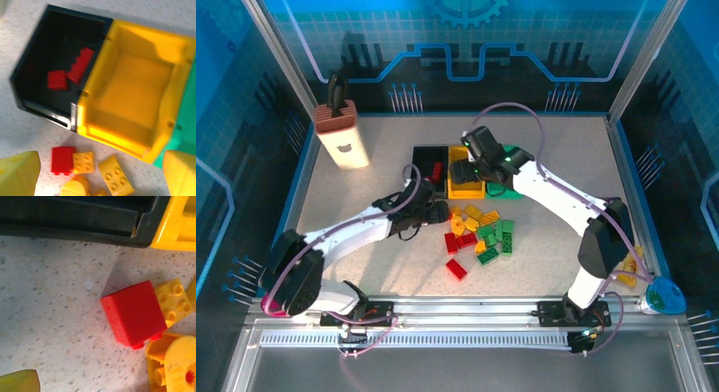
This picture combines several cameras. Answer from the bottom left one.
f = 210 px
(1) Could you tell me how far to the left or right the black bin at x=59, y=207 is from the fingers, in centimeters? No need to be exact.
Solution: 3cm to the left
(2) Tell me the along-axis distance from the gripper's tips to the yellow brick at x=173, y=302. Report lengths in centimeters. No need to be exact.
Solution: 8cm
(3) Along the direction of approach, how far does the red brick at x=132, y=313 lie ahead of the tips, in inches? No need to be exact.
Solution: 2in
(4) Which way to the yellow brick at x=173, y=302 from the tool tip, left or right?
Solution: right
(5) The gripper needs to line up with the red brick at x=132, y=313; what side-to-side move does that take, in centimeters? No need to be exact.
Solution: 1cm to the right
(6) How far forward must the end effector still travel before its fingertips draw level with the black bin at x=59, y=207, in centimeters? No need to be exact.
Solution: 7cm
